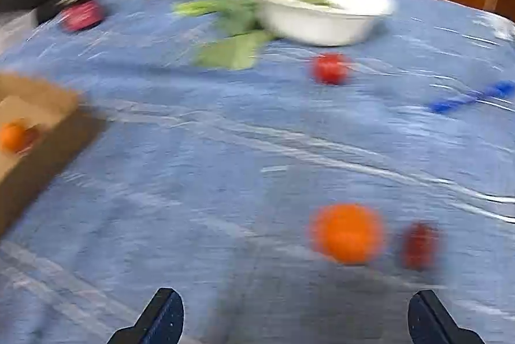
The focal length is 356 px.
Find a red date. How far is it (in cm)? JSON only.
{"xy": [419, 244], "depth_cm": 18.7}
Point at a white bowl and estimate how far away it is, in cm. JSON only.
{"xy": [317, 7], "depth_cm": 29.0}
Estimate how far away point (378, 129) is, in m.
0.258
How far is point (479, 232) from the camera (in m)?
0.199
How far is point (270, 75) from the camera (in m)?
0.299
